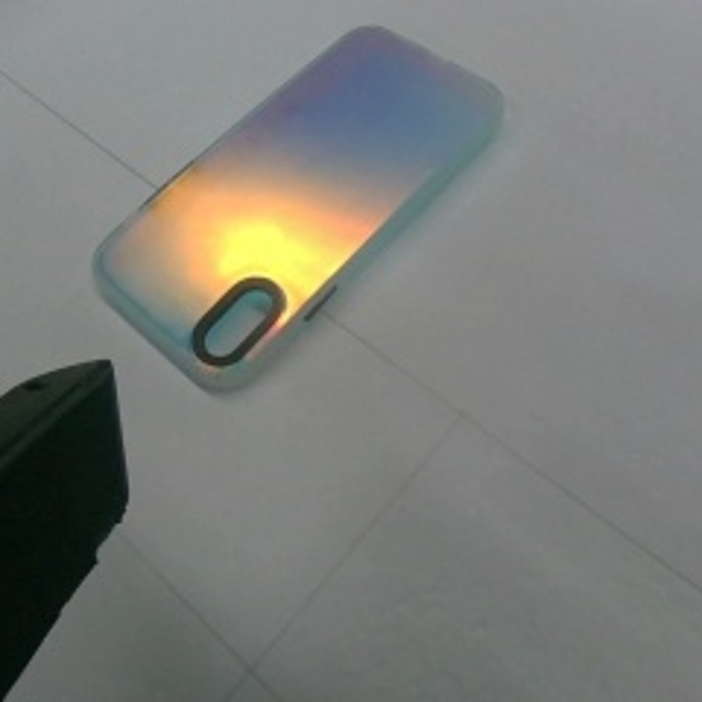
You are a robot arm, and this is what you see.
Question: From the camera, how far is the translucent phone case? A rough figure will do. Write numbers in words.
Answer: Two hundred eighteen millimetres

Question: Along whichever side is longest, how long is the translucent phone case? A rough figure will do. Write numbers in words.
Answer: One hundred fifty-three millimetres

